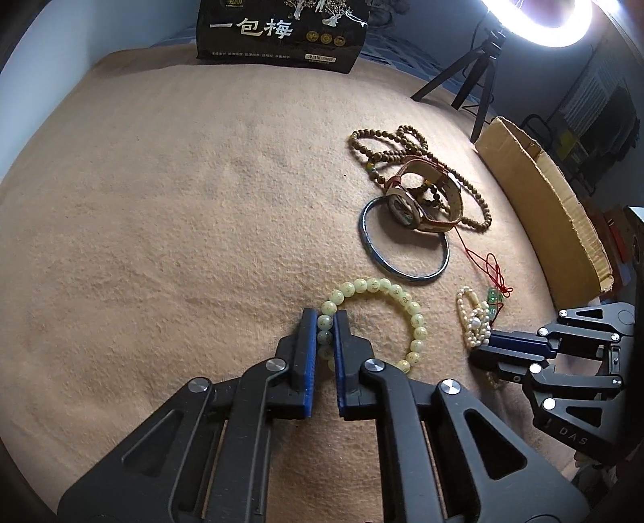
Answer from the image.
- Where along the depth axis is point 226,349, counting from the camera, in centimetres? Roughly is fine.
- 10 centimetres
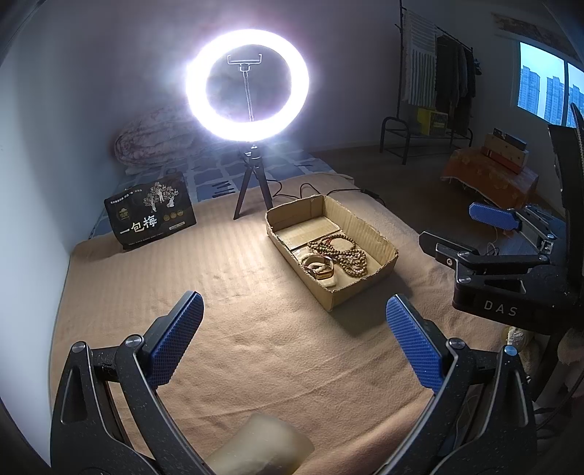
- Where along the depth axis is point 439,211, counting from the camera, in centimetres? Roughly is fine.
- 119 centimetres
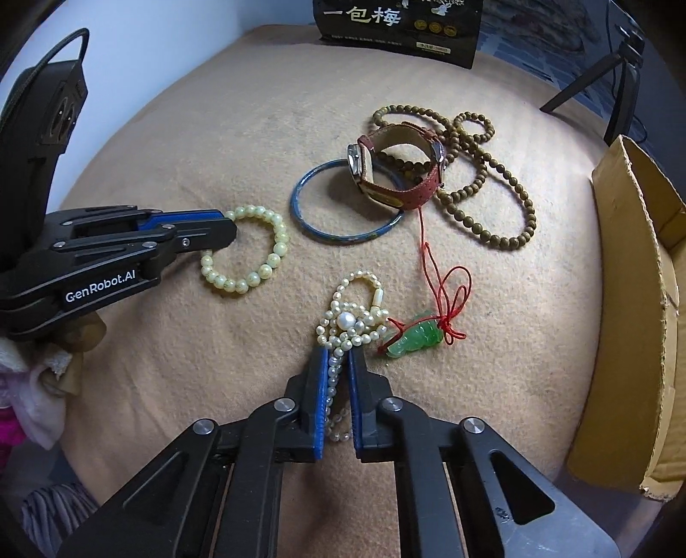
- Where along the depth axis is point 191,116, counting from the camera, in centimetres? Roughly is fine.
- 23 centimetres
